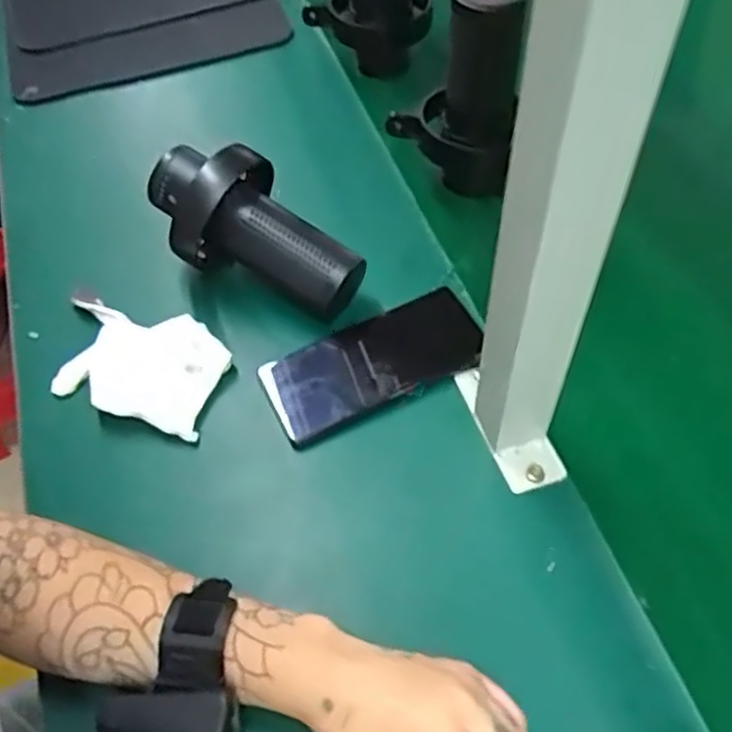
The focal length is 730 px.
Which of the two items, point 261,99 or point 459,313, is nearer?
point 459,313

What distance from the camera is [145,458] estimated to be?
0.51 m

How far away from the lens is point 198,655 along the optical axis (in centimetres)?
38.2

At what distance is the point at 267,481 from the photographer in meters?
0.50

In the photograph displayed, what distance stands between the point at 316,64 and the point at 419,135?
0.686 ft

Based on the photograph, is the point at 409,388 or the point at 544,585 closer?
the point at 544,585

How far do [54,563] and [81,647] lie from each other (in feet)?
0.15

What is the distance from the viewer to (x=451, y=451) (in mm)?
492

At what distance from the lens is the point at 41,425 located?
52.8cm

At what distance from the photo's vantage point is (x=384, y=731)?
0.35m

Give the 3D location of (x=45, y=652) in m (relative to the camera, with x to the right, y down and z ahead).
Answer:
(-0.171, 0.153, 0.390)

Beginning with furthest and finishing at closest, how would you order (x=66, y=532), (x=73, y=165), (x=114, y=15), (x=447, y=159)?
(x=114, y=15), (x=73, y=165), (x=447, y=159), (x=66, y=532)

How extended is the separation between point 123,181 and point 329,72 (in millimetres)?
230

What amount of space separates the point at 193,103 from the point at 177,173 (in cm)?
23.1

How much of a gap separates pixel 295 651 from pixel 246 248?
0.29 meters

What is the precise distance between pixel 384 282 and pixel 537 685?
1.021 feet

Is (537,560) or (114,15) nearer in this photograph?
(537,560)

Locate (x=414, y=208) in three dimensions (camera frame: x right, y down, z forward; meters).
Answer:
(0.041, -0.133, 0.616)

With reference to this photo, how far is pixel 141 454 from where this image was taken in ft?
1.67

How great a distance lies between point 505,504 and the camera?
0.47 meters

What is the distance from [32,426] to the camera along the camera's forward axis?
52.9cm

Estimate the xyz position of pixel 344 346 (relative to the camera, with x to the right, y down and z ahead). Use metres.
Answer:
(-0.015, -0.014, 0.536)

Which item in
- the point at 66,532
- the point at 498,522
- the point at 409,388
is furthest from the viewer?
the point at 409,388
